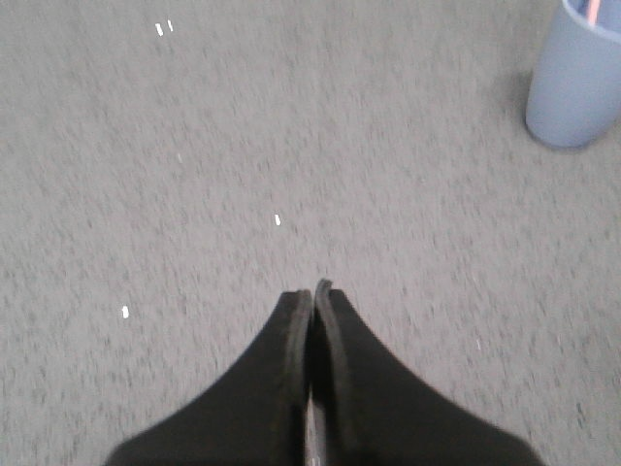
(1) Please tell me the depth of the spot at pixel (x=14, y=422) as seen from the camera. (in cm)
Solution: 26.2
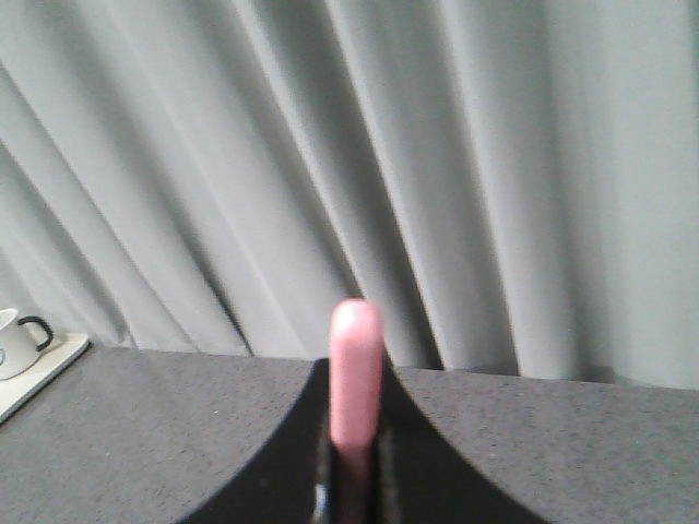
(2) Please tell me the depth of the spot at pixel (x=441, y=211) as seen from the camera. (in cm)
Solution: 52.3
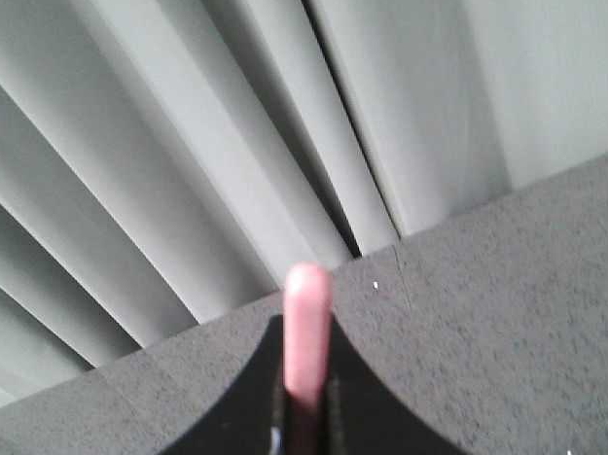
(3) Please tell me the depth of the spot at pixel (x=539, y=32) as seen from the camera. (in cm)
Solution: 39.0
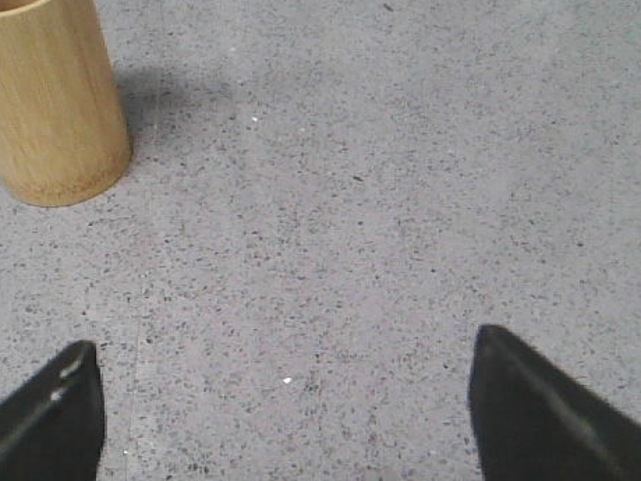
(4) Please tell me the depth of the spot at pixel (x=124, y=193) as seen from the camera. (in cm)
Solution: 39.2
